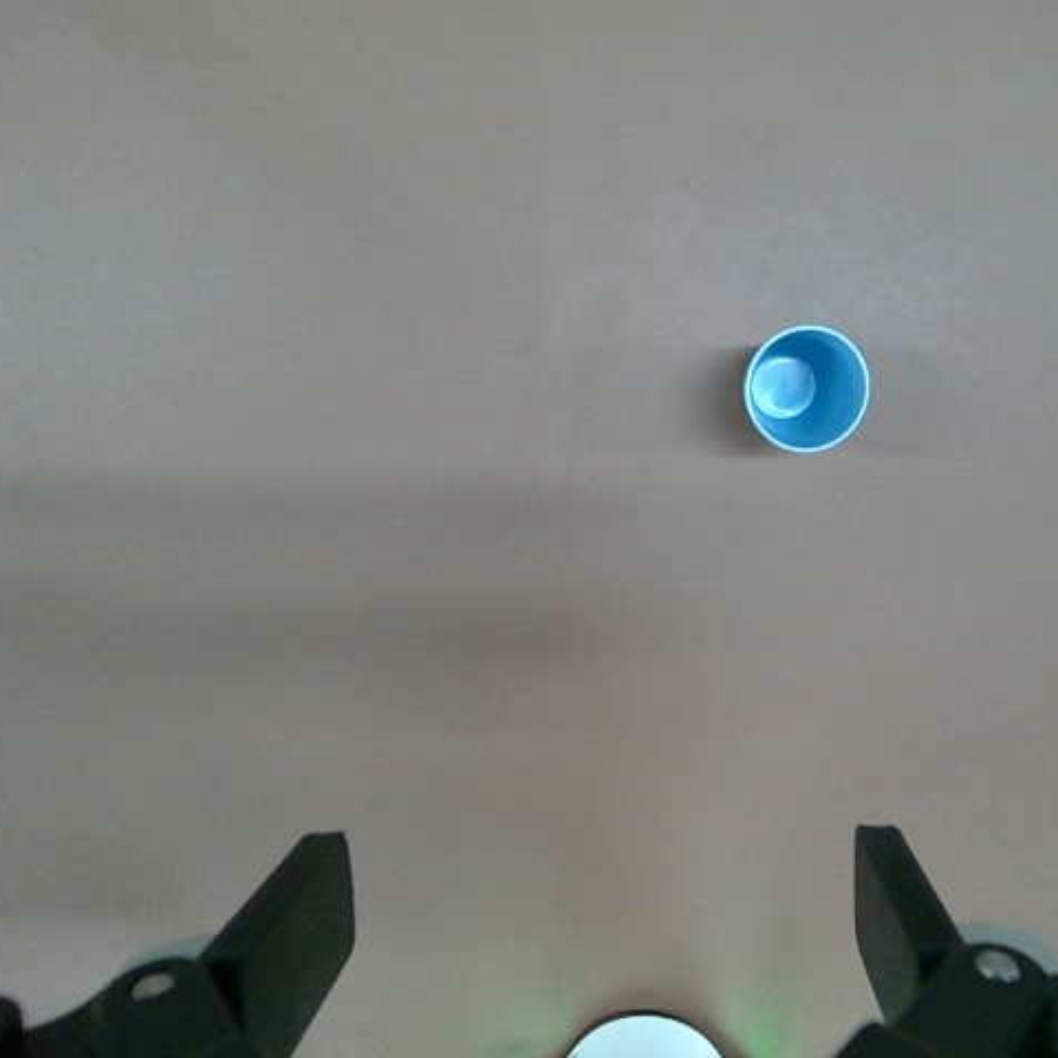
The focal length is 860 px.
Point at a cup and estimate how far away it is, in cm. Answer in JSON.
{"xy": [810, 375], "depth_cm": 63.1}
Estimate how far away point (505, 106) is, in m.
0.602
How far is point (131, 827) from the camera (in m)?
0.714
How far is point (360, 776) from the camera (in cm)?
70.3
